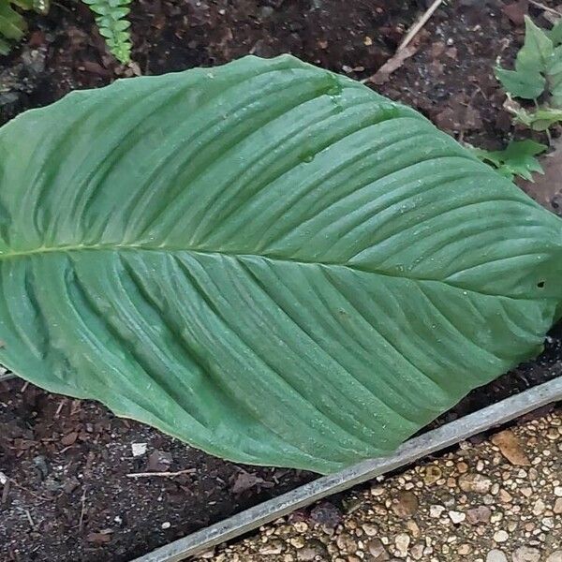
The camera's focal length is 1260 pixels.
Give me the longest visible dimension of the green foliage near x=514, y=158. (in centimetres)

4.1

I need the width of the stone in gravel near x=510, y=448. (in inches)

0.5

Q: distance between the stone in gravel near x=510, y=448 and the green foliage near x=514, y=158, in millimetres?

192

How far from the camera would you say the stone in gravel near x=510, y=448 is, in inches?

31.3

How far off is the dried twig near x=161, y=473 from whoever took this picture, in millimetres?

757

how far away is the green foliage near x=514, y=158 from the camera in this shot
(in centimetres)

71.8

